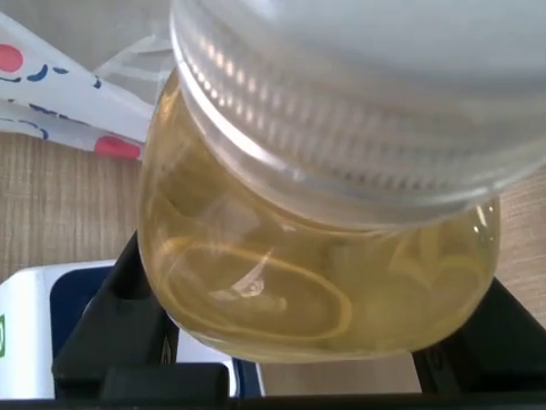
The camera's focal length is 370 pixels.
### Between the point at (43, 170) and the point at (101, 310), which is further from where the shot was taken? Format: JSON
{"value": "point at (43, 170)"}

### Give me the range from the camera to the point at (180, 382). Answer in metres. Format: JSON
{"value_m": 0.063}

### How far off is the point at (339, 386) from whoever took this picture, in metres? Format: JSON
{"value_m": 0.300}

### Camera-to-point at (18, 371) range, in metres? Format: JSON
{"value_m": 0.130}

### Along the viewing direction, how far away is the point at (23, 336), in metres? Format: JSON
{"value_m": 0.134}

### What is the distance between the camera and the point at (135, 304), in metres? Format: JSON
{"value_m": 0.077}

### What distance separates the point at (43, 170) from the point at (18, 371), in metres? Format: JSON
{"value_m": 0.122}

